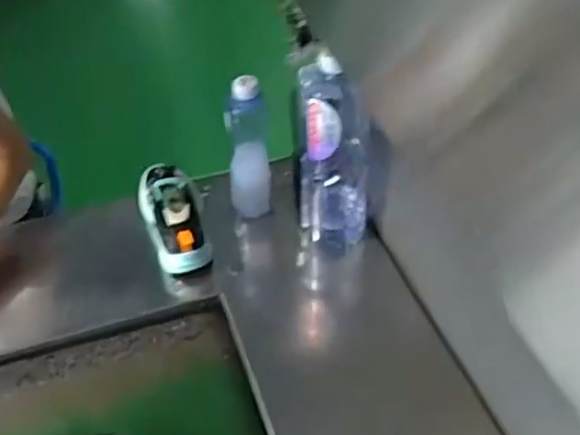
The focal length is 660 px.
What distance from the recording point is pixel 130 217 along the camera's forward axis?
98.6 centimetres

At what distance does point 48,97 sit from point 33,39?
16.9 cm

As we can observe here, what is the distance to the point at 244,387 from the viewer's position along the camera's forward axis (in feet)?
2.63

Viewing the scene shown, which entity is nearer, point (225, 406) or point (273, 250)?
point (225, 406)

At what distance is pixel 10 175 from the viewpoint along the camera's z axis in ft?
3.03

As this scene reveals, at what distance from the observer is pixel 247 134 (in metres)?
0.89

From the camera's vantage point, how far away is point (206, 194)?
1041mm

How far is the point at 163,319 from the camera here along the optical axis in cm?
88.1

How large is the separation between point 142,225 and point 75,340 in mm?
204

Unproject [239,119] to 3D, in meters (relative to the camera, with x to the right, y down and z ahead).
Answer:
(-0.067, -0.131, 0.877)

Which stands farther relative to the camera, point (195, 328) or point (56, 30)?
point (56, 30)

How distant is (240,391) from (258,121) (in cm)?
35.5

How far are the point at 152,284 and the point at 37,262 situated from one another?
17.3 centimetres

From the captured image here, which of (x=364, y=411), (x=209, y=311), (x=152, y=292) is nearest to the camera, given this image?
(x=364, y=411)

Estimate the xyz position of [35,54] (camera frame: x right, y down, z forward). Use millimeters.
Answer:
(-704, -450, 1782)

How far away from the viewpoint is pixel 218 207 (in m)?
1.05

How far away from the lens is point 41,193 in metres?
1.28

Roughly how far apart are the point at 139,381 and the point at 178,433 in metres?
0.10

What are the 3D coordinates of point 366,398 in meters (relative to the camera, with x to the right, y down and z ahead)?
(0.081, 0.192, 0.701)

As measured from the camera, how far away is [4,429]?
30.82 inches

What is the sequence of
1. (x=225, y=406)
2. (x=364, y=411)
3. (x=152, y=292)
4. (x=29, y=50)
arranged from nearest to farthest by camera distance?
(x=364, y=411) → (x=225, y=406) → (x=152, y=292) → (x=29, y=50)

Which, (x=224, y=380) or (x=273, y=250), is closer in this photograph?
(x=224, y=380)

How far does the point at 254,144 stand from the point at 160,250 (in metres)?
0.20
